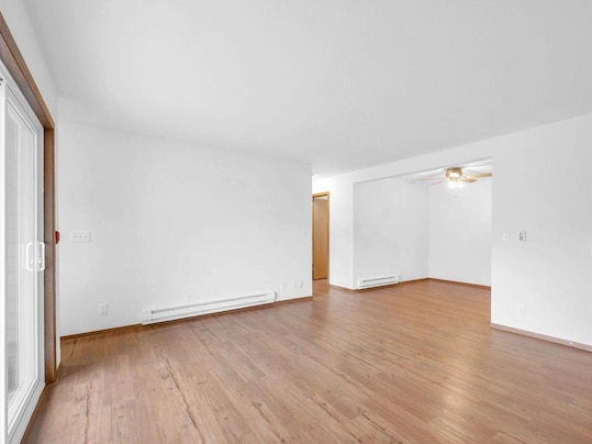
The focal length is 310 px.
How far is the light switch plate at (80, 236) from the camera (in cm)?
352.3
